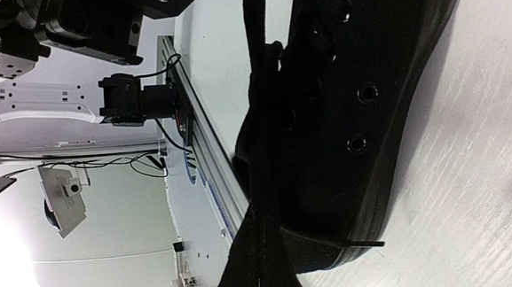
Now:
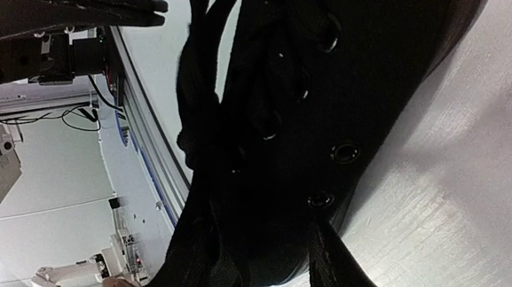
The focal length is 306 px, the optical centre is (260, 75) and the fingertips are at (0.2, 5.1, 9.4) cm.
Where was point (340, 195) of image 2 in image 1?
[374, 141]
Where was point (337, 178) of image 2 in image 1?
[368, 121]
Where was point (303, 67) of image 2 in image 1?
[331, 37]
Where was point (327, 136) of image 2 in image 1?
[353, 81]
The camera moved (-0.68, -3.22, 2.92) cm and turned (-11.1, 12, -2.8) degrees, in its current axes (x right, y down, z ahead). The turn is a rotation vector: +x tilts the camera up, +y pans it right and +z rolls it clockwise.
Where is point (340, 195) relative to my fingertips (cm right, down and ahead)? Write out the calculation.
Match in image 1: (374, 141)
Lens distortion: noticeable, but triangulation still works here
Corrected for the turn = (374, 141) rotated by (11.1, -12, 2.8) degrees = (302, 82)
Disparity in y = 82 - 195 = -113 px
Pixels from centre = 82 - 75 = 7 px
Depth = (focal length · move down - pixels from centre · move ahead) / disparity = (306 · (-3.22) - 7 · 2.92) / (-113) = (-985.32 - 20.44) / (-113) = -1005.76 / (-113) = 8.9 cm
Right of the camera ≈ 2.5 cm
Down from the camera ≈ 3.8 cm
From the fingertips = (right, down, depth) - fingertips = (2.5, 3.8, 8.9) - (0.2, 5.1, 9.4) = (2.3, -1.3, -0.5) cm
Between the fingers? maybe
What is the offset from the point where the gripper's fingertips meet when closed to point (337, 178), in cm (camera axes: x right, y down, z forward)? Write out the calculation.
Match in image 1: (368, 121)
Lens distortion: small
Corrected for the turn = (368, 121) rotated by (11.1, -12, 2.8) degrees = (298, 64)
Disparity in y = 64 - 178 = -114 px
Pixels from centre = 64 - 75 = -11 px
Depth = (focal length · move down - pixels from centre · move ahead) / disparity = (306 · (-3.22) - (-11) · 2.92) / (-114) = (-985.32 - (-32.12)) / (-114) = -953.2 / (-114) = 8.4 cm
Right of the camera ≈ 2.2 cm
Down from the camera ≈ 3.0 cm
From the fingertips = (right, down, depth) - fingertips = (2.2, 3.0, 8.4) - (0.2, 5.1, 9.4) = (2.0, -2.1, -1.0) cm
Between the fingers? no
